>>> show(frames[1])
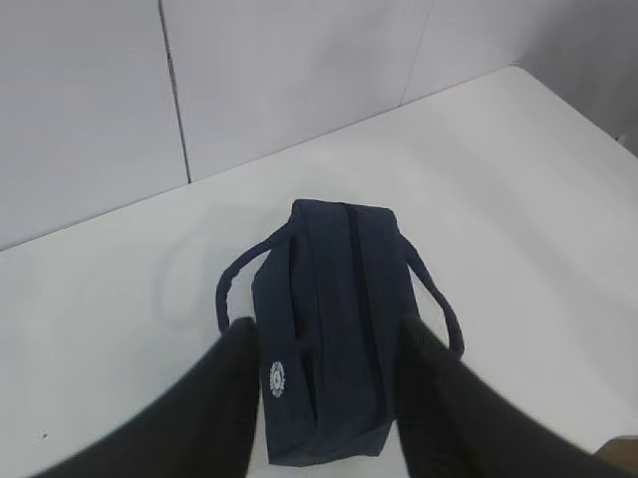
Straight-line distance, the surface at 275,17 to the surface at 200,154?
around 207mm

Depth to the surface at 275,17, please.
around 556mm

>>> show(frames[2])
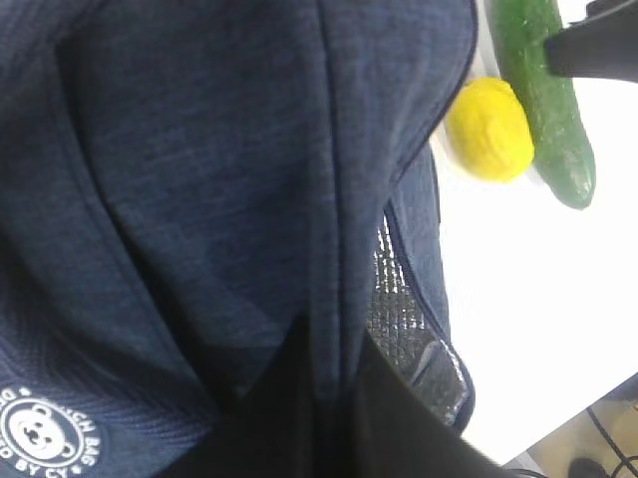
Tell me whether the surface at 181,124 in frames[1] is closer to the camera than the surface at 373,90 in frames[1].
yes

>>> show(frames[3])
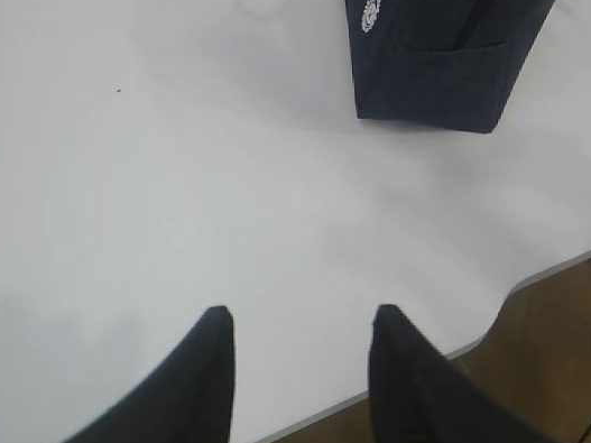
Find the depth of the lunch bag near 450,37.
around 401mm

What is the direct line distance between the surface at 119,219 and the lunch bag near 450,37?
around 285mm

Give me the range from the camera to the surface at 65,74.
around 534mm

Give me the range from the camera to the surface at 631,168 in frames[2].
around 391mm

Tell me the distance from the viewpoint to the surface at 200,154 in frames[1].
around 662mm

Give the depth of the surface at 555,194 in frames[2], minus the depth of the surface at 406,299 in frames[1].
-66mm

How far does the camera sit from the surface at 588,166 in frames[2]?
around 349mm

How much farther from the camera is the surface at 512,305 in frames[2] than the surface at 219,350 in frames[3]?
271mm

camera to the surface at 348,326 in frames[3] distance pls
around 374mm

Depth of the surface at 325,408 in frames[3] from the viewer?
around 344mm

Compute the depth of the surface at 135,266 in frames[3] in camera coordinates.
around 405mm

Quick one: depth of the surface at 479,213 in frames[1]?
around 733mm

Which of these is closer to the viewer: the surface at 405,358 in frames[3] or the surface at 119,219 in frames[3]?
the surface at 405,358 in frames[3]

